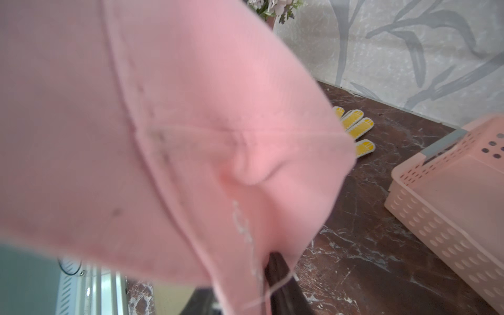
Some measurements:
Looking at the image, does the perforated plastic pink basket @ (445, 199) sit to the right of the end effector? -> Yes
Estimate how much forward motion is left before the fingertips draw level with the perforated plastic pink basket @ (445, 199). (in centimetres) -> Approx. 17.4 cm
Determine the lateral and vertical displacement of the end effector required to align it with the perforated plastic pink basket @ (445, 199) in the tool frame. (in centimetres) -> 32.8 cm right; 9.9 cm down
